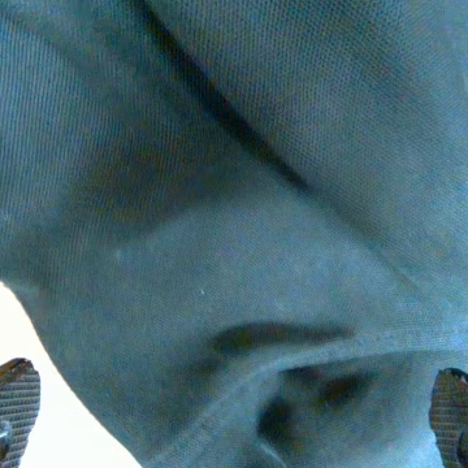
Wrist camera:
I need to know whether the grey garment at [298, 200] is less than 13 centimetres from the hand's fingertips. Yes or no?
Yes.
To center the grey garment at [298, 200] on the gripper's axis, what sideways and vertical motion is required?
Right by 1.8 centimetres, up by 2.7 centimetres.
